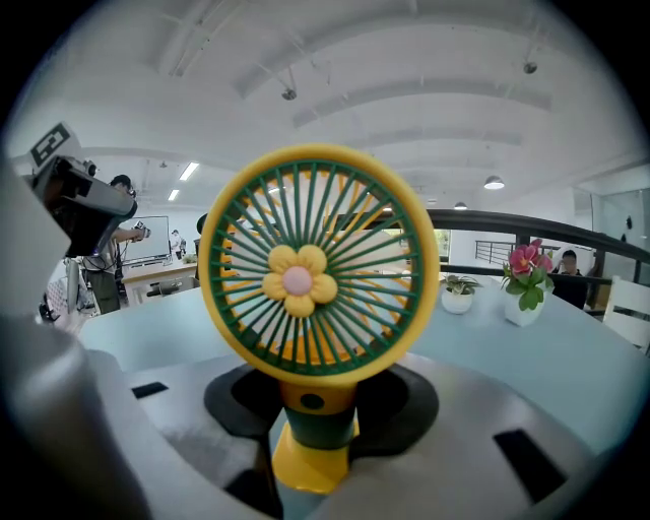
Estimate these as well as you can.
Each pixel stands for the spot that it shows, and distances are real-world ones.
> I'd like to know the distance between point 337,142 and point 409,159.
It comes to 2.28 m.
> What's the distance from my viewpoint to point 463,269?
I'd say 0.51 m.
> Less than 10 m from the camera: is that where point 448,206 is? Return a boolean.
true
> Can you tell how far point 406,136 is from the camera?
2.95 m.
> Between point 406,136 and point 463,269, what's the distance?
Roughly 4.36 m.
